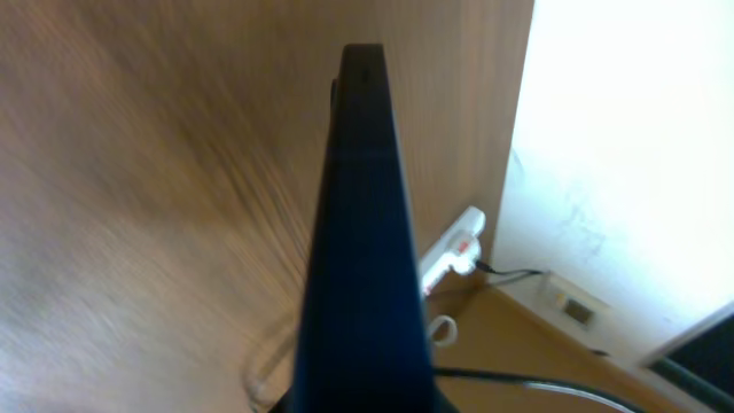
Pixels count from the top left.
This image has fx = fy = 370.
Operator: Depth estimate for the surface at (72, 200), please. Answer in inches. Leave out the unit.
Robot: 7.8
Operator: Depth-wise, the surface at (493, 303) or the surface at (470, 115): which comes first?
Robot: surface at (470, 115)
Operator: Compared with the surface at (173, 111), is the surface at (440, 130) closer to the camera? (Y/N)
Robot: N.
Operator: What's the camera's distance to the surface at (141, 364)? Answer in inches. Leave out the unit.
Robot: 11.2
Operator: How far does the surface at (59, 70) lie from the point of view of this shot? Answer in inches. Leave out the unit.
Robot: 6.6
